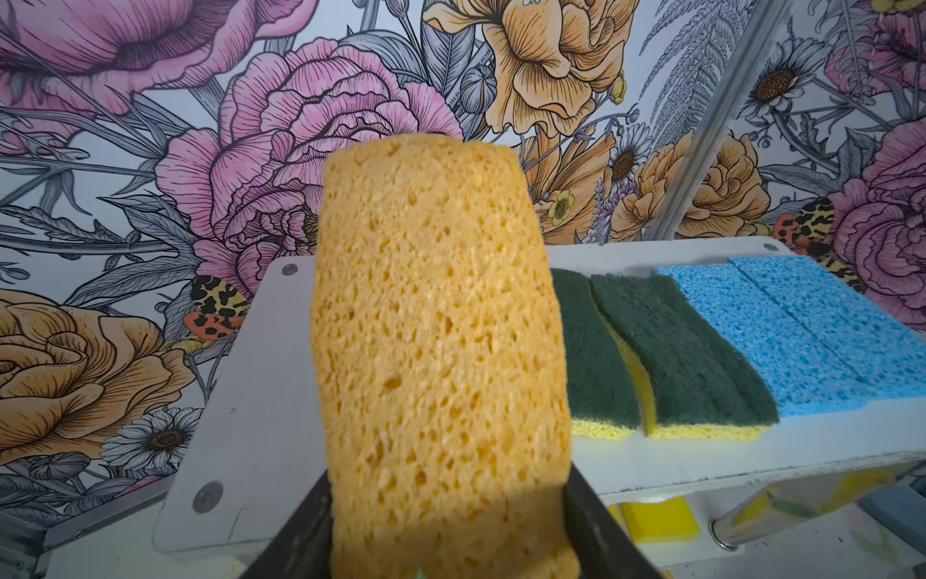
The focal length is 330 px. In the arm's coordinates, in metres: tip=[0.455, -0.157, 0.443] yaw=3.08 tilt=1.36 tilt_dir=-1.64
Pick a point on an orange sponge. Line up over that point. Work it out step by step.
Orange sponge: pixel (435, 326)
Where the gripper would land: (449, 467)
Error right in the picture ≈ -0.003 m
Error up in the picture ≈ 0.005 m
Picture right, in the arm's axes = (cos(yaw), sin(yaw)) = (cos(3.08), sin(3.08)) = (-0.998, 0.062)
Picture up, in the arm's axes = (-sin(yaw), cos(yaw)) = (-0.062, -0.998)
Move = error right × picture right + error up × picture up = -0.003 × (-0.998, 0.062) + 0.005 × (-0.062, -0.998) = (0.003, -0.005) m
Target = tip + move = (0.455, -0.157) + (0.003, -0.005) = (0.458, -0.162) m
Distance to move = √(0.003² + (-0.005)²) = 0.006 m
Already lined up (within 0.02 m)? 0.006 < 0.02, so yes
